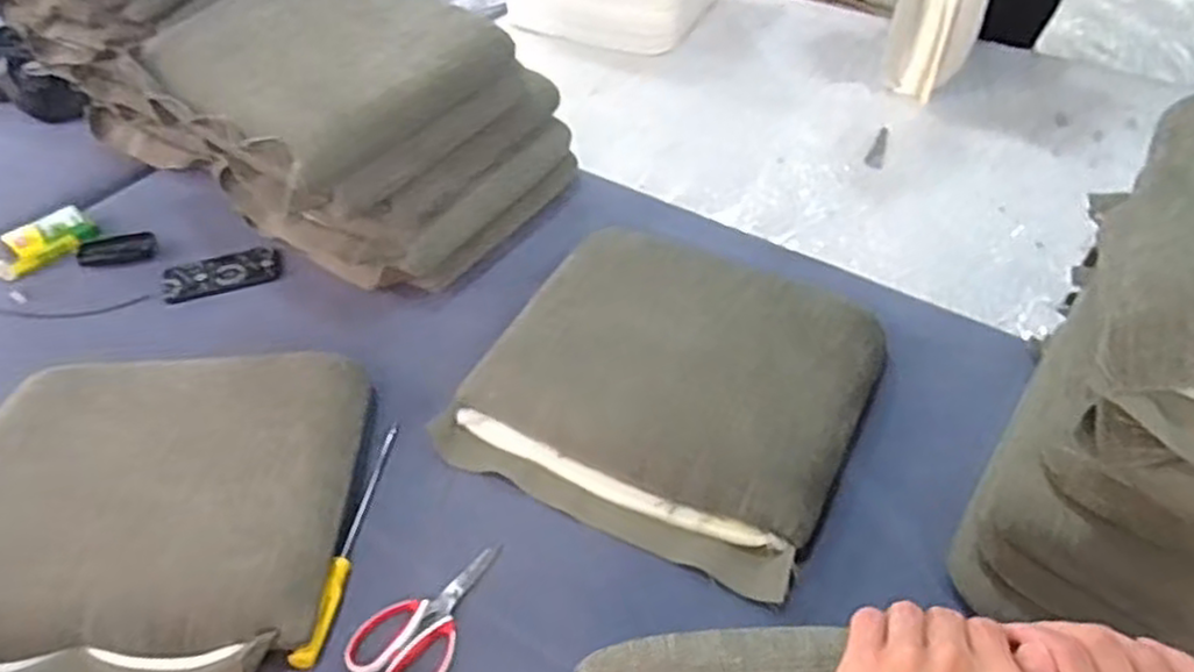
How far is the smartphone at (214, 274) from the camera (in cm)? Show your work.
Edges: (162, 288), (282, 260)
Real size across the line of sight ≈ 18.7 cm
Size in pixels = √((282 − 162)² + (288 − 260)²) = 123 px
Focal length ≈ 830 px
Depth = focal length × real size / size in pixels = 830 × 18.7 / 123 = 126.2 cm
